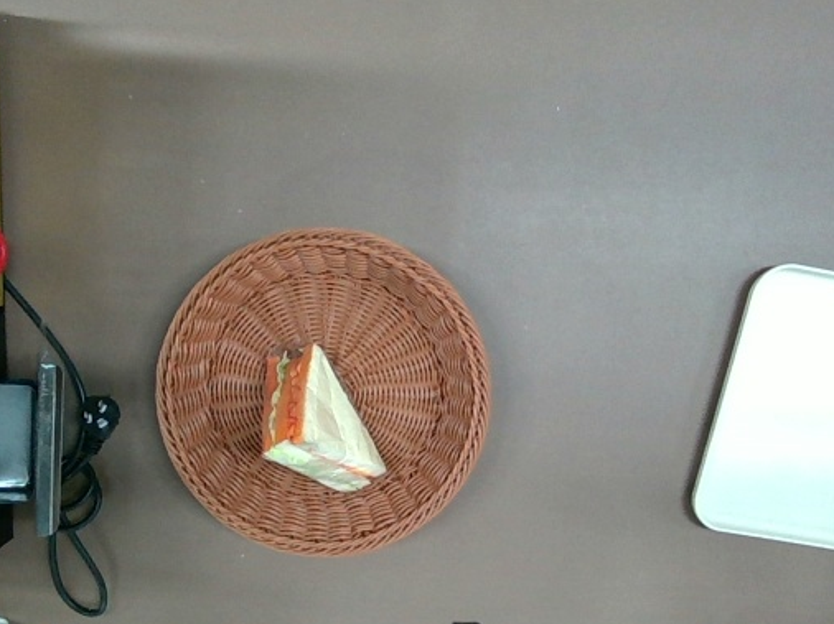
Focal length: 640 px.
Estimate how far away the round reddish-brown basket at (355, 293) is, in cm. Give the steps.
True size ~ 29.0 cm
Edge pixels: (157, 392), (488, 392)
Apparent size = 488 - 157 = 331 px
Depth = focal length * true size / apparent size = 640 * 29.0 / 331 = 56.1 cm
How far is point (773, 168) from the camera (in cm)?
58.3
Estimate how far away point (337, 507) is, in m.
0.61
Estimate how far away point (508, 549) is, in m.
0.65
